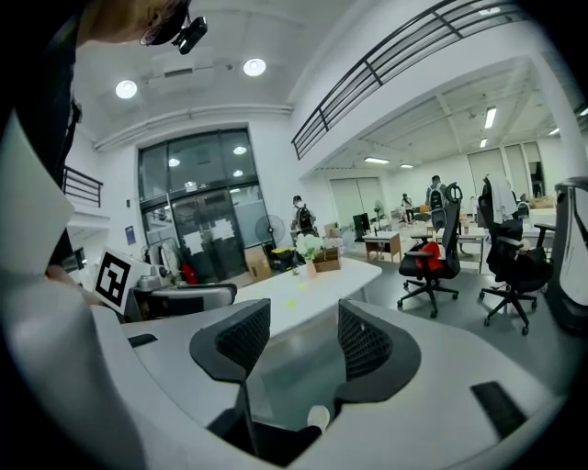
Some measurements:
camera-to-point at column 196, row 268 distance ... 3.12 m.
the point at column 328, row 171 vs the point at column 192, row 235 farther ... The point at column 328, row 171.
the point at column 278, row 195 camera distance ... 3.92 m.
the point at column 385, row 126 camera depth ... 2.12 m.
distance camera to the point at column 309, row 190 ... 4.35 m.
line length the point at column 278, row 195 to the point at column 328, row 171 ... 2.14 m.
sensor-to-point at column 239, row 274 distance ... 3.64 m.
